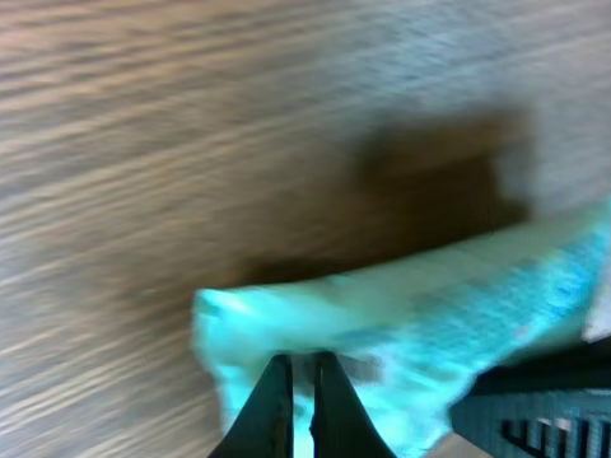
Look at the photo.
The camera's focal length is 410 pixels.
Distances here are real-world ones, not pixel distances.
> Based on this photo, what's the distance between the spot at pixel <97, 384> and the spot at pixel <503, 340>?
roughly 10.8 cm
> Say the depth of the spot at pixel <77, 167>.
The depth is 9.0 cm.
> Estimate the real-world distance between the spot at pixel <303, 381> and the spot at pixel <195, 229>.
Straight line: 4.5 cm.
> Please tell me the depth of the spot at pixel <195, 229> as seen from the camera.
I'd estimate 10.3 cm.
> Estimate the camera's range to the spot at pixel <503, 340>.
Looks like 11.6 cm.
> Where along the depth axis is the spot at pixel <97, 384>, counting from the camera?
Close to 10.1 cm.
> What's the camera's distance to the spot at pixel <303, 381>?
Somewhere near 9.7 cm.
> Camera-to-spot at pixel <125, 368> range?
It's 10.3 cm away.
